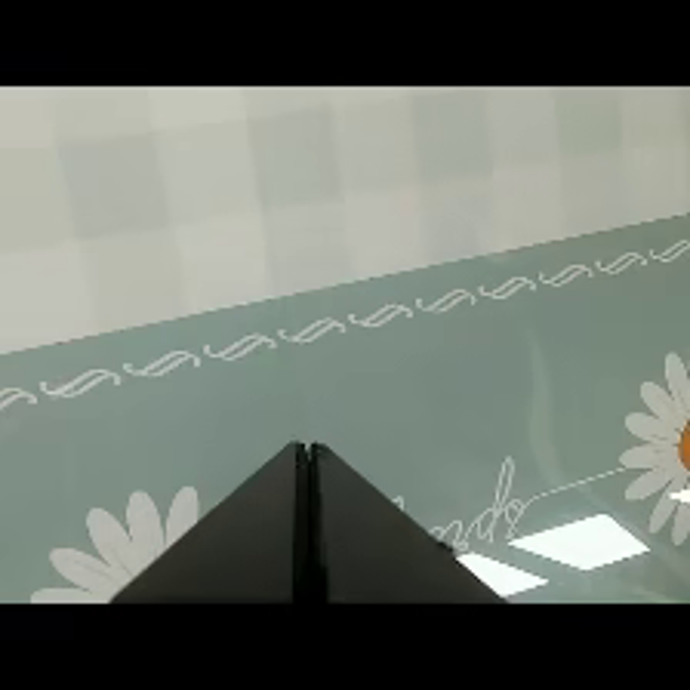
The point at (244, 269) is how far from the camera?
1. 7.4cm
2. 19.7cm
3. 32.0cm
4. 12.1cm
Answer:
3
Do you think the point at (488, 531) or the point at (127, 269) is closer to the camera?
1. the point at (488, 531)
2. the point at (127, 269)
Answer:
2
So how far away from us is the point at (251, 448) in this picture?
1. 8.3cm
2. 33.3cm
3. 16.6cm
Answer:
2
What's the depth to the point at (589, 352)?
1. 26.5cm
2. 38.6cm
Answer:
2
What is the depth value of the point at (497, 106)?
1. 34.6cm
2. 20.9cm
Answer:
1
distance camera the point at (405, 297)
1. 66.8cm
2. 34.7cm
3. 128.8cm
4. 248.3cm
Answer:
2
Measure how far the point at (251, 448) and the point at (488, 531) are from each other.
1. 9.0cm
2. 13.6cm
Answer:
2
